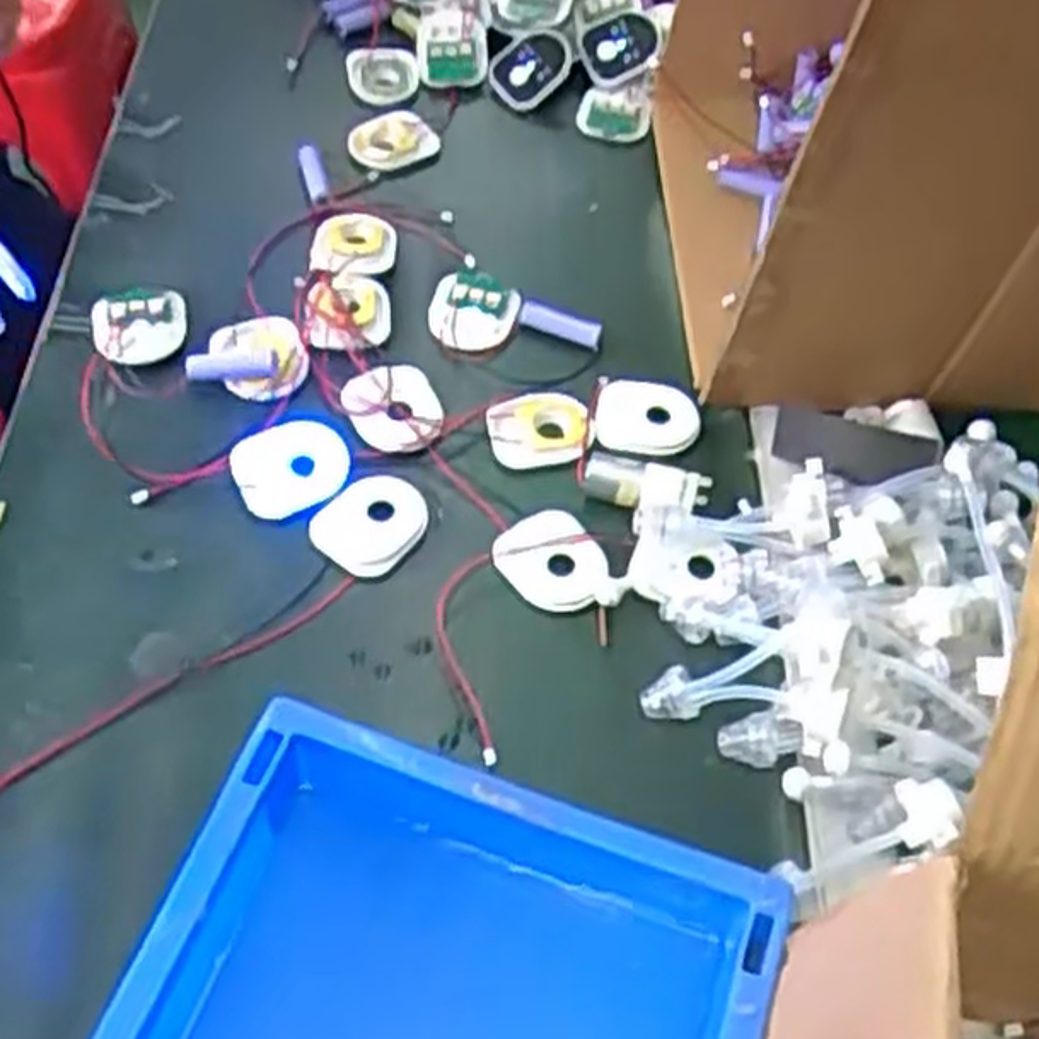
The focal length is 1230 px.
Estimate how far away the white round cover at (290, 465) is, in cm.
64.7
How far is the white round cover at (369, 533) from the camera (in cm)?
63.6
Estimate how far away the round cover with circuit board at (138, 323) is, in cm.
71.9
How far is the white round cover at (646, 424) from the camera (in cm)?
69.9
